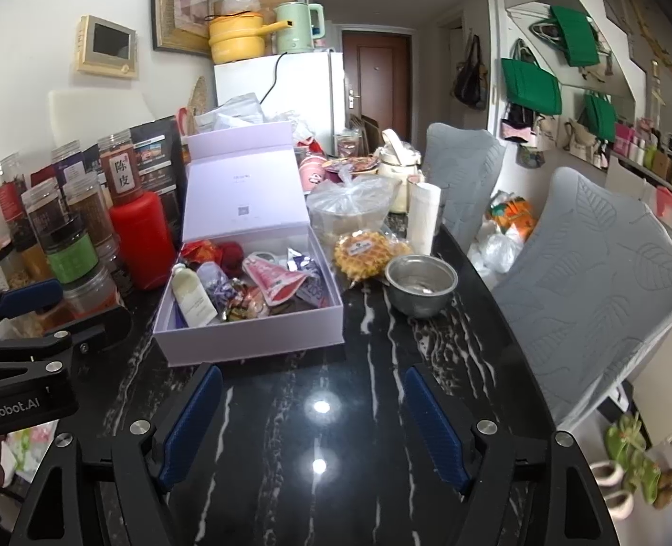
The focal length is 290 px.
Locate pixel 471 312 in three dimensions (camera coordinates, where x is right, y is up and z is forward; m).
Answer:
(0.198, -0.055, 0.393)

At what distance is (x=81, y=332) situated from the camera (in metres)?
0.094

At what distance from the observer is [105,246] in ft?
1.085

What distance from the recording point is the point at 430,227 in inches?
18.69

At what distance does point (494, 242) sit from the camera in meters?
1.654

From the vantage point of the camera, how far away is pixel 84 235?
272 millimetres

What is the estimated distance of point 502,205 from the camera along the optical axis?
71.65 inches

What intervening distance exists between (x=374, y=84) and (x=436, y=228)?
3.641 metres

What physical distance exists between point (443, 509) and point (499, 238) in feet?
5.808

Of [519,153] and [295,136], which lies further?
[519,153]

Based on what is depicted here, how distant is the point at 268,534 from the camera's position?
0.164 m

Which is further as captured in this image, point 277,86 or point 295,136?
point 277,86

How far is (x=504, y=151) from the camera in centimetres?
59.4

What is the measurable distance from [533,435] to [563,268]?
40.7cm

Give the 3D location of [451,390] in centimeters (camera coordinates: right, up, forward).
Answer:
(12.9, -12.7, 28.9)

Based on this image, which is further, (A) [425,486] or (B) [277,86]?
(B) [277,86]

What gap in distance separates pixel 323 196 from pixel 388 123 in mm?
3701

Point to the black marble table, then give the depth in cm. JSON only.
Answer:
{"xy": [320, 485], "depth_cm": 20.7}

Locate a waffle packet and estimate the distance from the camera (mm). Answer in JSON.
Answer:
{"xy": [362, 251], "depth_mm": 440}
